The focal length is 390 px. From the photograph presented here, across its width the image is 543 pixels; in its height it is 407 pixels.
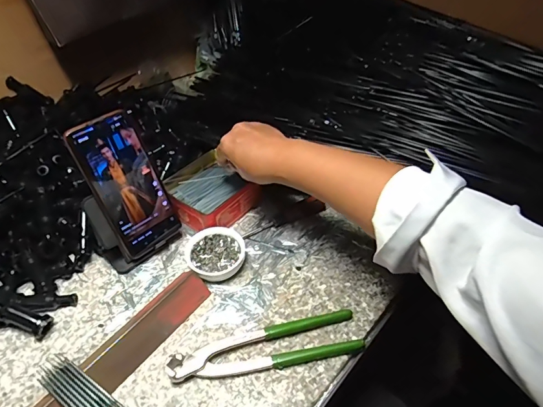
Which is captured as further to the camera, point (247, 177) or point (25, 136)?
point (25, 136)

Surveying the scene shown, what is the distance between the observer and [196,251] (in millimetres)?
491

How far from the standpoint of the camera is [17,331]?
0.431m

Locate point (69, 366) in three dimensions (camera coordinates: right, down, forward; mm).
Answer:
(-191, 154, 367)

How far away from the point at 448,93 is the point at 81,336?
0.537m

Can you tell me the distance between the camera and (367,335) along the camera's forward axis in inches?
16.98

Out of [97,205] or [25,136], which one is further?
[25,136]

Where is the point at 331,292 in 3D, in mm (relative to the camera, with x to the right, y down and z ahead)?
(71, 106, 463)

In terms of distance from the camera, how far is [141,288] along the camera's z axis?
0.472 metres

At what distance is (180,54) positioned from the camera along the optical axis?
731mm

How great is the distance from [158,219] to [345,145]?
0.275 meters

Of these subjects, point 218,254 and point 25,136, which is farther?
point 25,136

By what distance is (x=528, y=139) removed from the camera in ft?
1.529

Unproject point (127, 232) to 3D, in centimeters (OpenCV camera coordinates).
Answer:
(-17.3, 3.5, 46.9)

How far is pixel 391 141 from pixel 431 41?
167 millimetres

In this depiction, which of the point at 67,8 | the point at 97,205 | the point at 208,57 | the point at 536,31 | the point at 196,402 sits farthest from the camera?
the point at 208,57

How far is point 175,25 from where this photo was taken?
26.49 inches

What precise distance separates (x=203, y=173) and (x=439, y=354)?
0.420m

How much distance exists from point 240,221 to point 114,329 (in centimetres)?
21.1

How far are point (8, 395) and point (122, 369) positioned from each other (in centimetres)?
11.2

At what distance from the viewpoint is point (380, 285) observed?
18.44 inches

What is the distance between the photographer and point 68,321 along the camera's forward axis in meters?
0.441

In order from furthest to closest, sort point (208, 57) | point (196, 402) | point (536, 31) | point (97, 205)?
point (208, 57) → point (536, 31) → point (97, 205) → point (196, 402)
